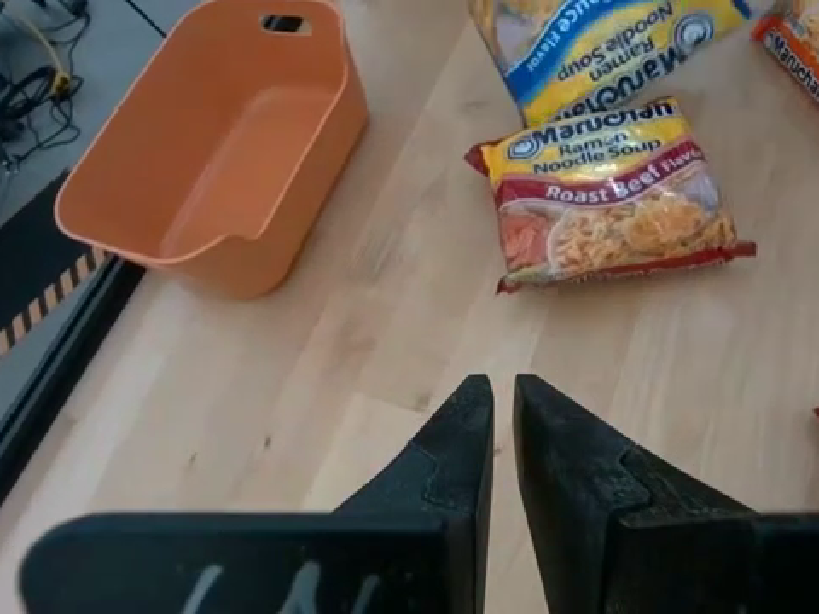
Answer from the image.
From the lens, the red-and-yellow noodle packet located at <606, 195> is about twenty-nine centimetres away.
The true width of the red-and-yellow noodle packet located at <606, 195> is eleven centimetres.
